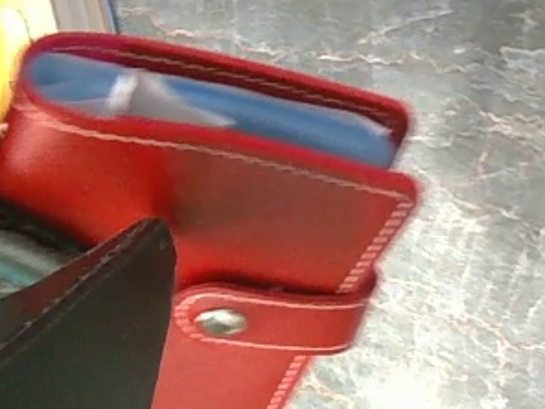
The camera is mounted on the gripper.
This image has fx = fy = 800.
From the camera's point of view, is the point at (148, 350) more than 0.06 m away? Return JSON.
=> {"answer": true}
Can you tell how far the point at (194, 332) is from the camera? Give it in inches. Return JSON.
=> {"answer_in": 6.9}
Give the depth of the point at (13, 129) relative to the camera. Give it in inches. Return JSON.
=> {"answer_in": 5.4}
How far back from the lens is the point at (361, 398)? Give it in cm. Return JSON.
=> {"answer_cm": 30.8}
